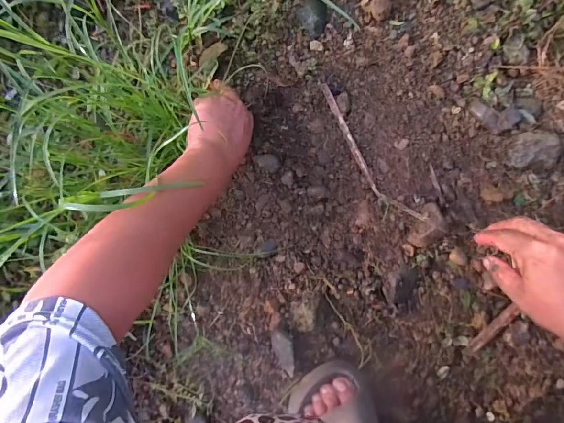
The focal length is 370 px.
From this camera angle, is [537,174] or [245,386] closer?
[537,174]

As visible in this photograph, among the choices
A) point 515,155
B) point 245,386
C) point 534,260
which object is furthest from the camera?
point 245,386

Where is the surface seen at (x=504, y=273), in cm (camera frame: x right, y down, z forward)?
(21.0, 5.8, 34.8)

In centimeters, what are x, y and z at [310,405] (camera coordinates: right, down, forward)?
(3.6, 25.1, 47.9)

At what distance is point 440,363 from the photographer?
48.4 centimetres

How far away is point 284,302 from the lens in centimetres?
50.0

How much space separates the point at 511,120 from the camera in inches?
18.15

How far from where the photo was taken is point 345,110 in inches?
19.43

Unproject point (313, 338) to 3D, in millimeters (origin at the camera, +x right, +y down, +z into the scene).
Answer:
(42, 170, 496)

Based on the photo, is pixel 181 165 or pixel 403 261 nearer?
pixel 181 165

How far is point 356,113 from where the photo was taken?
19.50 inches

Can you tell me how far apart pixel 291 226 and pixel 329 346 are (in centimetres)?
16.9

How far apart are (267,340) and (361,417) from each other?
0.502ft

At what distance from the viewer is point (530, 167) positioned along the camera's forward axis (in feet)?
1.533

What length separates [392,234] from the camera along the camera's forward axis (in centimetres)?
48.4

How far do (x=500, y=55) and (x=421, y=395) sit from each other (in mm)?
455

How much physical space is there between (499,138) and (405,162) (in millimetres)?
121

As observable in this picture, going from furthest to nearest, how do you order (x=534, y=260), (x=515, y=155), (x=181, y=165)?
1. (x=515, y=155)
2. (x=181, y=165)
3. (x=534, y=260)

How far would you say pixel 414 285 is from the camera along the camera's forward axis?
484 mm

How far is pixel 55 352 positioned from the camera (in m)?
0.219

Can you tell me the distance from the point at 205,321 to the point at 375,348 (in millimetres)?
236

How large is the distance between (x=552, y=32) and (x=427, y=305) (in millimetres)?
389
